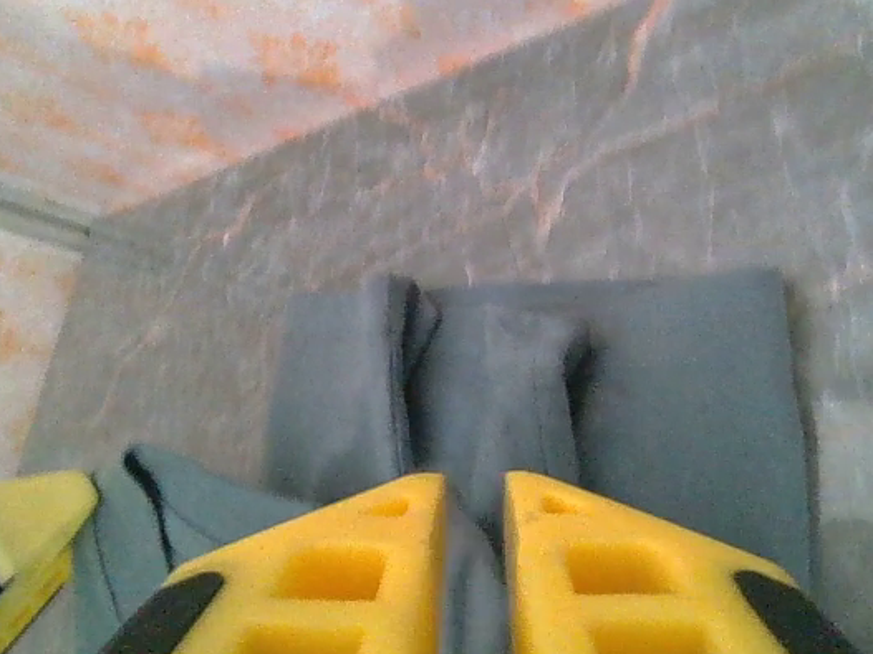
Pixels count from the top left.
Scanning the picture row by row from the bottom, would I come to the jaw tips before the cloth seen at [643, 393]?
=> yes
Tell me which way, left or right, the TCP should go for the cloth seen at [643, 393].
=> right
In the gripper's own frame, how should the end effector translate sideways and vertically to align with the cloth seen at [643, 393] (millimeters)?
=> right 48, down 44
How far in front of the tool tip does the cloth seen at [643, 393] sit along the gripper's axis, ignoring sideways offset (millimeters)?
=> 82
